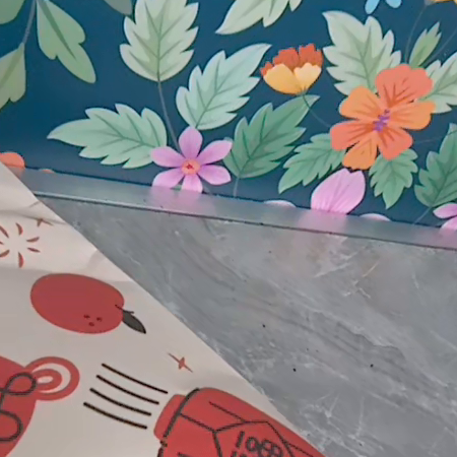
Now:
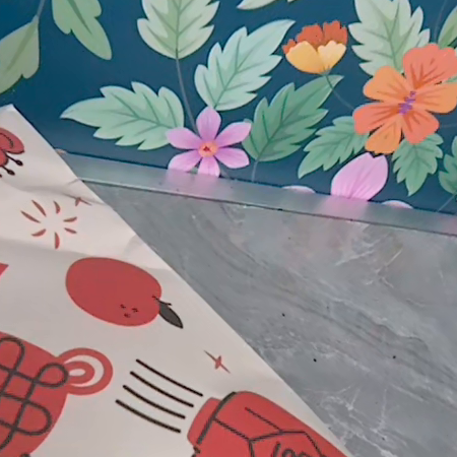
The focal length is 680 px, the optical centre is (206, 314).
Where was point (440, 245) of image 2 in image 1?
[416, 256]
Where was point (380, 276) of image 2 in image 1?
[358, 287]
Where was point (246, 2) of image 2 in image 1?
[224, 27]
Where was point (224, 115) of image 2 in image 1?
[206, 134]
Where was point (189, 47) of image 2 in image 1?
[170, 70]
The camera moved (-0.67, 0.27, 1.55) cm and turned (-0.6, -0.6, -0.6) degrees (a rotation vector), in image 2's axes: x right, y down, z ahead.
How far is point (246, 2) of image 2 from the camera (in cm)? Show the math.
In image 1: (224, 27)
Lens distortion: small, but non-square pixels can throw off triangulation
Estimated depth ≈ 39.3 cm
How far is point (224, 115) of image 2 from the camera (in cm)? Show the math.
In image 1: (206, 134)
Lens distortion: small, but non-square pixels can throw off triangulation
Estimated depth ≈ 45.4 cm
